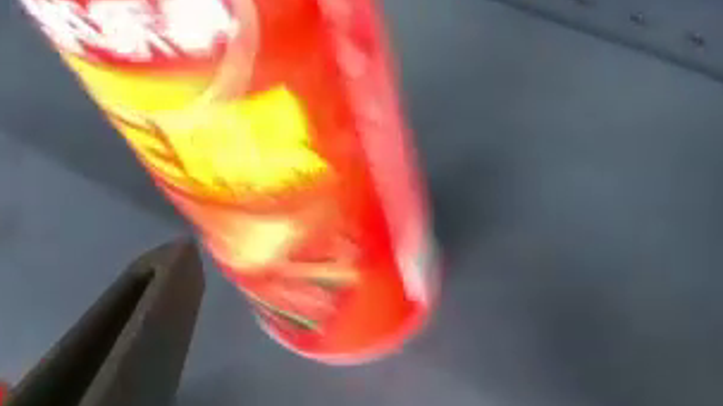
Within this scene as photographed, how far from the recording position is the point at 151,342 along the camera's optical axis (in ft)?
0.34

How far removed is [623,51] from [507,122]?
57mm

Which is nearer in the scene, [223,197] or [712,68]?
[223,197]

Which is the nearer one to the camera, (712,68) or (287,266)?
(287,266)

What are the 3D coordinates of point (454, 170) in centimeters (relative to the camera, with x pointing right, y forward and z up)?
(3.5, 29.0, 1.1)

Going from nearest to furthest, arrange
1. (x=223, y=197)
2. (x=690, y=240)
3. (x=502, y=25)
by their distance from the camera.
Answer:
(x=223, y=197), (x=690, y=240), (x=502, y=25)

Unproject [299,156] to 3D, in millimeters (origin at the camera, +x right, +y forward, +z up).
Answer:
(-12, 170, 9)

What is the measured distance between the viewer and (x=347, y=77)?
0.17 m

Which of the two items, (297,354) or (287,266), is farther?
(297,354)

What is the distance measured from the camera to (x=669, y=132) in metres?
0.28

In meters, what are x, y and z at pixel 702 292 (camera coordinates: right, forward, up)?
(0.113, 0.247, -0.029)

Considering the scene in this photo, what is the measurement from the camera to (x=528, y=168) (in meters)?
0.28

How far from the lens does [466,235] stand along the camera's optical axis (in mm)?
272

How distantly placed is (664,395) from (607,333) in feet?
0.09

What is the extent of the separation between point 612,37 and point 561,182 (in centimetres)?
7.1

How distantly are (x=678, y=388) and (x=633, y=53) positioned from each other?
139 mm

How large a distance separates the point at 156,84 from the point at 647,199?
0.607 ft

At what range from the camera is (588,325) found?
0.25 meters

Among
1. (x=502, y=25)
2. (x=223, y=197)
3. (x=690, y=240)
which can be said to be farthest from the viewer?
(x=502, y=25)

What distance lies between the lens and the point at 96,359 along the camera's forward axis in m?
0.10

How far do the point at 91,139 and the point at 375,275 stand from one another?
16.2cm

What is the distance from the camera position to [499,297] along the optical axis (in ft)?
0.84

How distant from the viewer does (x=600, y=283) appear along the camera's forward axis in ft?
0.83
